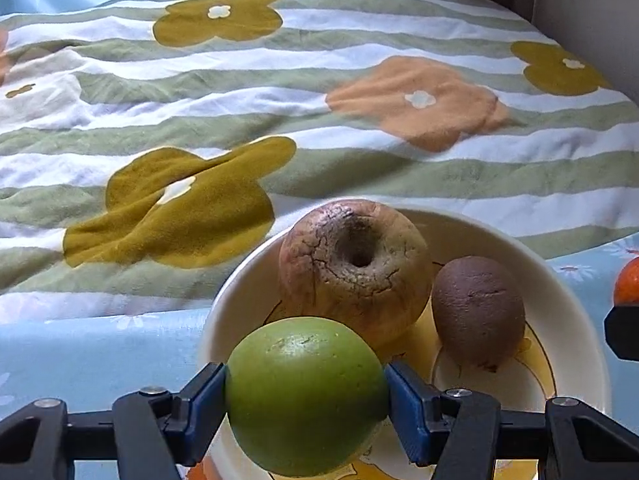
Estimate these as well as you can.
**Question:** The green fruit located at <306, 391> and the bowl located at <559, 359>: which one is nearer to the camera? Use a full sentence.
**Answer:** Comparing the green fruit located at <306, 391> with the bowl located at <559, 359>, the nearer to the camera is the green fruit.

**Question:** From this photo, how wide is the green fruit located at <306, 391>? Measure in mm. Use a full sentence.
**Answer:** Width-wise, the green fruit located at <306, 391> comes in at 45 millimeters.

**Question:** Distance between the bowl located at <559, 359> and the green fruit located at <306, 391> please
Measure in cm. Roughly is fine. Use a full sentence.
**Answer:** Measured in 3D, the distance from the bowl located at <559, 359> to the green fruit located at <306, 391> is 17 centimeters.

